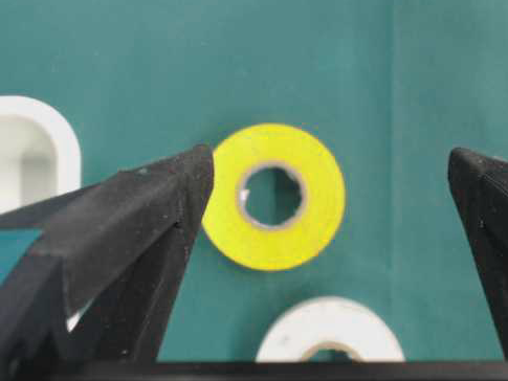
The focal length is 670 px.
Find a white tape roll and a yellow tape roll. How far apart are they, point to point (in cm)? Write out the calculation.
White tape roll: pixel (325, 322), depth ≈ 33.5 cm
Yellow tape roll: pixel (259, 246), depth ≈ 33.8 cm
Offset across the image ≈ 5.1 cm
Depth offset = 33.8 - 33.5 = 0.3 cm
Total distance = √(offset across the image² + depth offset²) = √(5.1² + 0.3²) = 5.1 cm
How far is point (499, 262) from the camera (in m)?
0.14
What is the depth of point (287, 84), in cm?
36.7
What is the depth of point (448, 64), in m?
0.37
